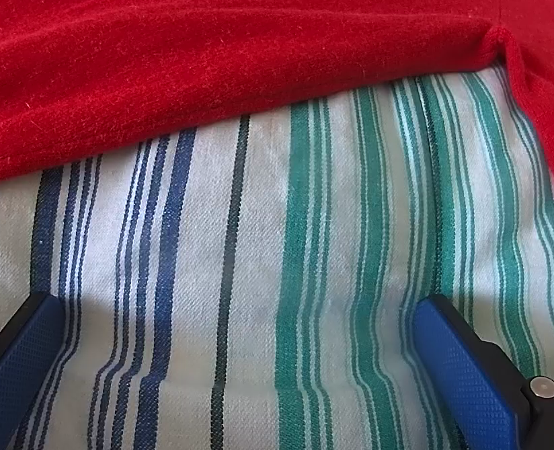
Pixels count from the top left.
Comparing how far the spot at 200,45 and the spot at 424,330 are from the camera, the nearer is the spot at 424,330.
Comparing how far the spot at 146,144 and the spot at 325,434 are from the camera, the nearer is the spot at 325,434.
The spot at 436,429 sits 8.2 centimetres from the camera.
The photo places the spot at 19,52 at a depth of 10.1 centimetres.
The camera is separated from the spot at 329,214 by 10.0 centimetres.
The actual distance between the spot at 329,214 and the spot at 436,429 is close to 5.8 centimetres.
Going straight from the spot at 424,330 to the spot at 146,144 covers 8.5 centimetres.
